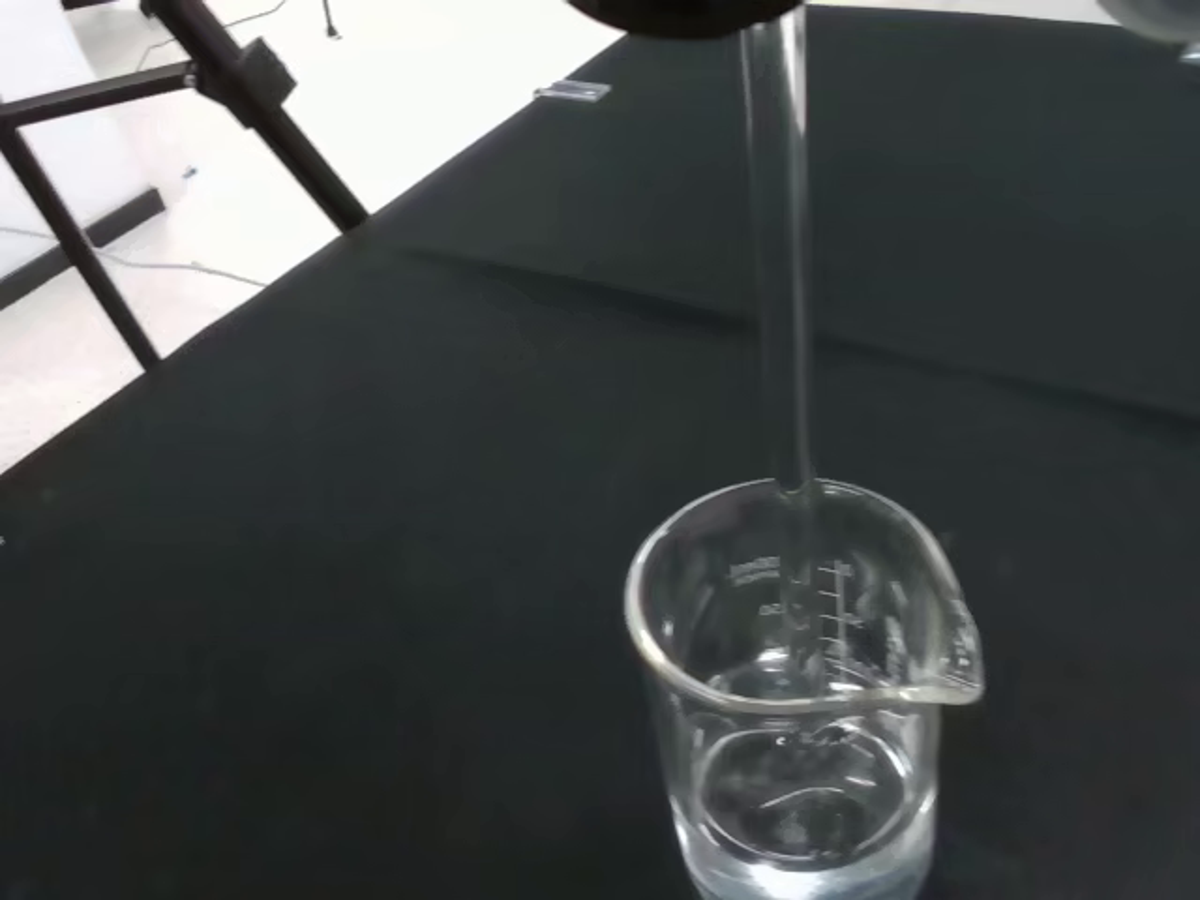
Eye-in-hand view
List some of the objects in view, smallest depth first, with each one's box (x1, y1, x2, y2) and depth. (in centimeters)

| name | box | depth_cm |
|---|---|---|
| glass beaker | [626, 480, 982, 900] | 29.5 |
| black metal tripod | [0, 0, 368, 369] | 59.2 |

